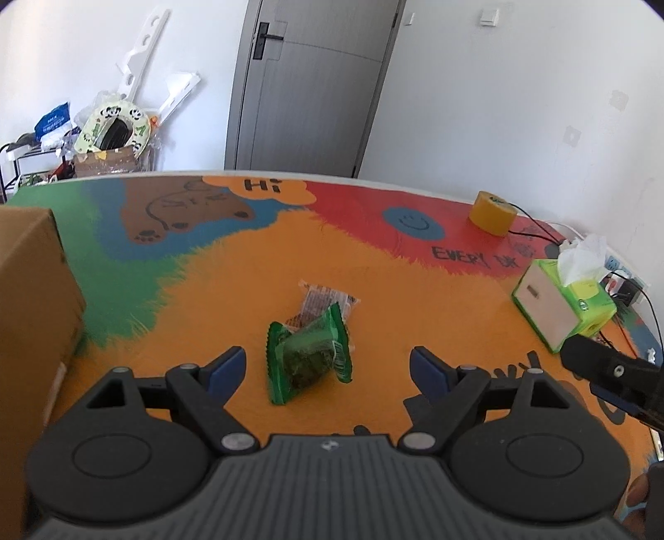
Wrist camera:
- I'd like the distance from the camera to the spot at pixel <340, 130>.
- Approximately 175.3 centimetres
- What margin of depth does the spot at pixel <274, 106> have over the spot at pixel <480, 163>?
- Approximately 59.9 centimetres
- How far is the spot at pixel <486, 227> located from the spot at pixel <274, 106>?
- Approximately 151.9 centimetres
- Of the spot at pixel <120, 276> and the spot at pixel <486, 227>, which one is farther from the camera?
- The spot at pixel <486, 227>
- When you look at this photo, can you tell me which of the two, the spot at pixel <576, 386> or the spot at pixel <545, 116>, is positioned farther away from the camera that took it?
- The spot at pixel <545, 116>
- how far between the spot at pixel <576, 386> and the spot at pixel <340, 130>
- Approximately 184.1 centimetres
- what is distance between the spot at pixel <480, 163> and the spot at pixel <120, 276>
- Approximately 110.3 centimetres
